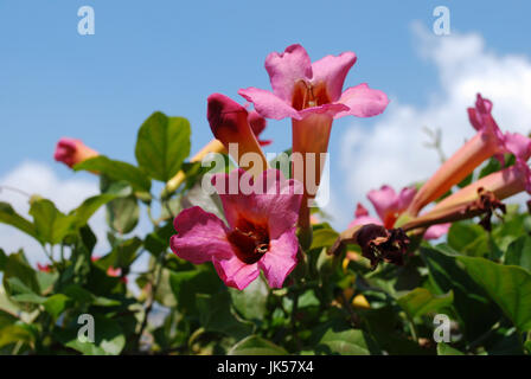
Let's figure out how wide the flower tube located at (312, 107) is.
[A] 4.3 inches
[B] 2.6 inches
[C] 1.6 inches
B
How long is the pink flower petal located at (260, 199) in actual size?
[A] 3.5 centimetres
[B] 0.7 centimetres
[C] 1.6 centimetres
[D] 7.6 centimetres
A
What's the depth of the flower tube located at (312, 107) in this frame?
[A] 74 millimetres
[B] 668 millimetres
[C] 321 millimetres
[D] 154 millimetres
C
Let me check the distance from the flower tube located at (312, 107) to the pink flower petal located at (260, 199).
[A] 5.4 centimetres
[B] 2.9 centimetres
A
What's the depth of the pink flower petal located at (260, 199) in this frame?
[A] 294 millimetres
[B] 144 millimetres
A
